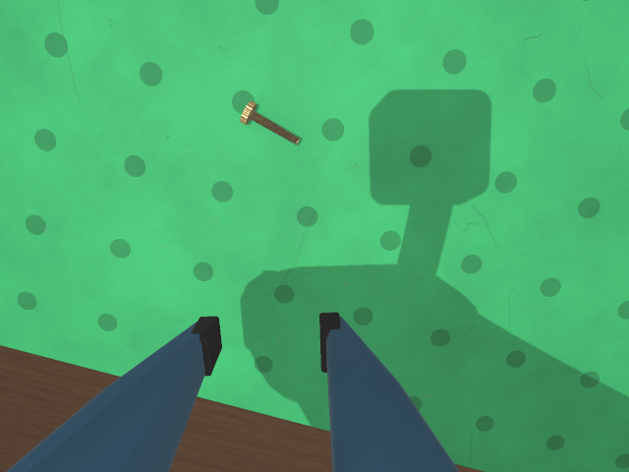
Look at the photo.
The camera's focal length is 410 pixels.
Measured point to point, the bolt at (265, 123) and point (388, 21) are 80 mm apart.
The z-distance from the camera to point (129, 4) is 204 mm.
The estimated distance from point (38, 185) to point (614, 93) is 314 mm.
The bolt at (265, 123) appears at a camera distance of 211 mm.
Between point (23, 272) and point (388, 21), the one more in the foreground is point (388, 21).
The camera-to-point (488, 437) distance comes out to 268 mm.
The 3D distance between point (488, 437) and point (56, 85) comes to 332 mm.
